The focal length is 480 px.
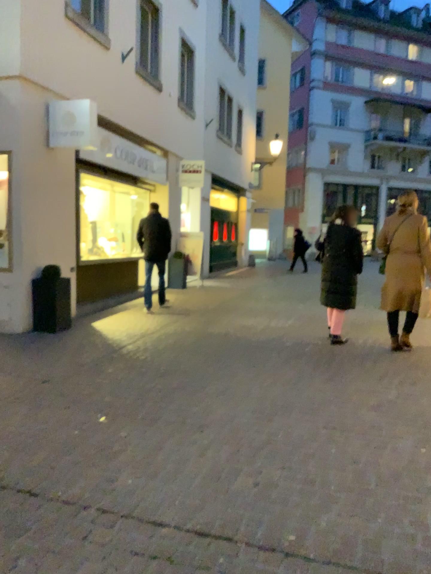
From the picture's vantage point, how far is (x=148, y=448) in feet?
9.46

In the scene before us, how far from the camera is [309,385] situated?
3980 millimetres

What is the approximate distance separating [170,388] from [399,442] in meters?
1.88

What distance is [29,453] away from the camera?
2.88 m

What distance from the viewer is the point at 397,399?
358cm

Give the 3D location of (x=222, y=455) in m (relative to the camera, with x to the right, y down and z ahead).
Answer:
(0.04, 1.01, 2.77)

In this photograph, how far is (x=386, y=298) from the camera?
4820 mm

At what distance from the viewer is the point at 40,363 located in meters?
4.89

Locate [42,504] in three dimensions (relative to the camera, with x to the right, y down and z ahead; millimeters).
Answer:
(-830, 1082, 2314)

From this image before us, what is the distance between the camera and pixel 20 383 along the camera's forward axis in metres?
4.25

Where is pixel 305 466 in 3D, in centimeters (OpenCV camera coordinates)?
(49, 100, 259)

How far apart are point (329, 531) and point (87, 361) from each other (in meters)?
3.43

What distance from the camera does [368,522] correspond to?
6.78 ft

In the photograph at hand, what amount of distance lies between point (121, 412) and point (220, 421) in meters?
0.75

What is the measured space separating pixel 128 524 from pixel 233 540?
49 centimetres

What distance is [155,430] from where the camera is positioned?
3.14 metres
